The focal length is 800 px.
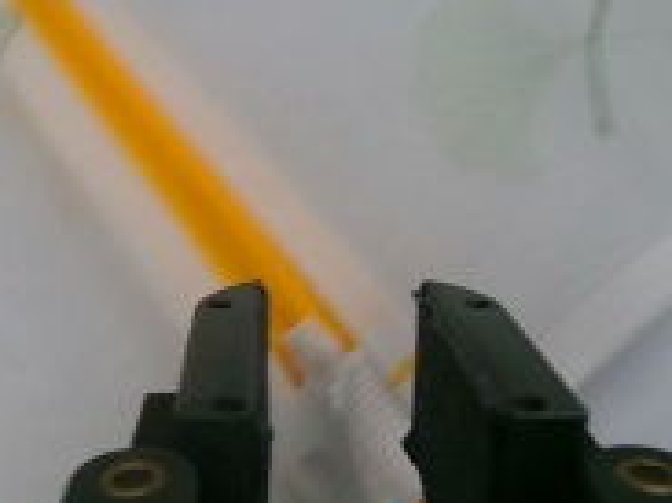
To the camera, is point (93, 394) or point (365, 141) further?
point (365, 141)

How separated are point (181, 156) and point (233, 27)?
35 millimetres

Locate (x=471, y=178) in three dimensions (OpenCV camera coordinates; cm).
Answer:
(2.7, -1.5, 16.6)

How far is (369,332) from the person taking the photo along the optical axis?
0.480 ft

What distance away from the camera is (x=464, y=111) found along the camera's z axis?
172 mm

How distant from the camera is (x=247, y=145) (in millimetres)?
168

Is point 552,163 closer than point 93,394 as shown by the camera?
No

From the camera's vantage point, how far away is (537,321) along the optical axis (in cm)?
14.8

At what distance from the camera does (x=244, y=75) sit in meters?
0.17

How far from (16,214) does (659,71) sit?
0.455 feet

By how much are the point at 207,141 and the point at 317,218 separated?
1.14 inches

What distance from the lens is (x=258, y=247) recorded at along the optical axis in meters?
0.15

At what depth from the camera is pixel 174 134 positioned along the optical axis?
0.17 m

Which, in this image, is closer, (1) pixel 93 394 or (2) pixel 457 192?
(1) pixel 93 394

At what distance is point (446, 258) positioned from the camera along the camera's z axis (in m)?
0.16

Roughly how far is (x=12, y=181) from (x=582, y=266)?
4.48 inches

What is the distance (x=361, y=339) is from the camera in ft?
0.47

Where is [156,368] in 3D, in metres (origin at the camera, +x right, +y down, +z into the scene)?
(-0.032, 0.021, 0.137)

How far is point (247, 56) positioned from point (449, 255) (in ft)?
0.21

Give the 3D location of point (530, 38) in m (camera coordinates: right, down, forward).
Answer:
(0.042, -0.046, 0.180)

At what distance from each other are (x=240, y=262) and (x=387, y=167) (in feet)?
0.12
